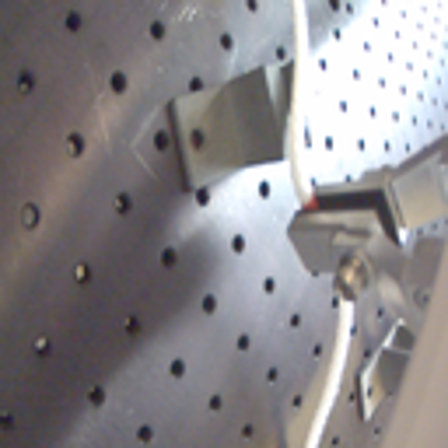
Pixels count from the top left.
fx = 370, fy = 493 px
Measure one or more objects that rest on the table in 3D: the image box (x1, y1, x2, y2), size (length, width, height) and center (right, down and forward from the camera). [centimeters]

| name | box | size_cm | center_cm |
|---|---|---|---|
| metal bracket | [168, 66, 290, 189] | [5.2, 2.8, 2.8] | [0.9, -3.1, 14.6] |

